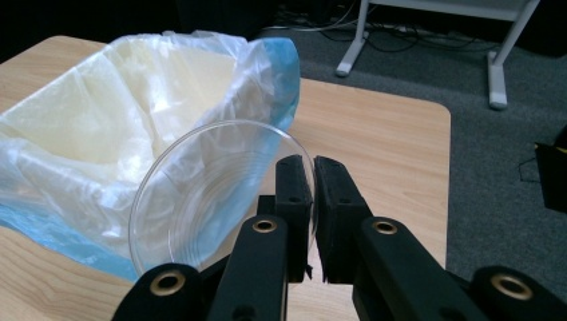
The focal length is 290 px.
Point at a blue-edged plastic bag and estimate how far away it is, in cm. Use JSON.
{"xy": [87, 133], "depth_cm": 26.9}
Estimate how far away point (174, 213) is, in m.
0.177
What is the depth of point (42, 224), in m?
0.212
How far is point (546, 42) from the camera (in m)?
1.601
